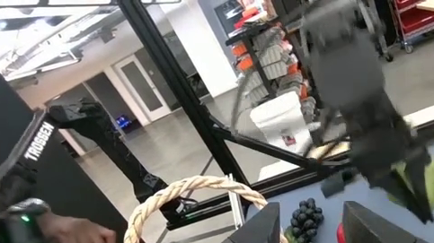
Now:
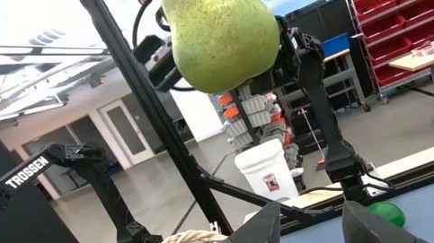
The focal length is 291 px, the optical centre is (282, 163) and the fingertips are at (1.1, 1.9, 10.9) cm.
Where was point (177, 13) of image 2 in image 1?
out of view
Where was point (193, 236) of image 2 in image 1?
[200, 182]
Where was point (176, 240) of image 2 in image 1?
[182, 186]
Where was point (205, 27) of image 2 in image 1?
out of view
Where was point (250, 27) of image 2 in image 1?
out of view
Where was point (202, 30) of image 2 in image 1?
out of view
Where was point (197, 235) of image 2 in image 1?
[204, 181]
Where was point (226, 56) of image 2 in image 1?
out of view
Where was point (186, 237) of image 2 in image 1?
[192, 183]
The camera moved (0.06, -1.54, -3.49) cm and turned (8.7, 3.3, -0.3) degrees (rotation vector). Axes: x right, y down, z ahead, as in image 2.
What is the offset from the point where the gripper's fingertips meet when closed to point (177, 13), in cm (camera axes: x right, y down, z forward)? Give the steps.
In image 1: out of view, so can't triangulate
Depth ≈ 20.0 cm
Right of the camera ≈ -7.3 cm
Down from the camera ≈ -10.5 cm
Offset = (right, down, depth) - fingertips = (-7.3, -10.5, 20.0) - (1.1, 1.9, 10.9) = (-8.4, -12.4, 9.1) cm
Would closing now pinch that exact spot? no
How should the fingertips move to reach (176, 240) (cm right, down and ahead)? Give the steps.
In image 1: (182, 186)
Lens distortion: small
Corrected for the turn = (182, 186) rotated by (-8.7, -3.3, 0.3) degrees = (160, 232)
Parallax in x = 160 - 176 = -16 px
Pixels from centre = 160 - 282 = -122 px
Depth = (focal length * move right - pixels from centre * move ahead) / parallax = (291 * 0.06 - (-122) * (-3.49)) / (-16) = (17.46 - 425.78) / (-16) = -408.32 / (-16) = 25.5 cm
Right of the camera = (x - centre x) * depth / focal length = (176 - 282) * 25.5 / 291 = -9.3 cm
Down from the camera = (y - centre y) * depth / focal length = (240 - 163) * 25.5 / 291 = 6.7 cm
Offset = (right, down, depth) - fingertips = (-9.3, 6.7, 25.5) - (1.1, 1.9, 10.9) = (-10.4, 4.8, 14.6) cm
Would closing now pinch that exact spot? no
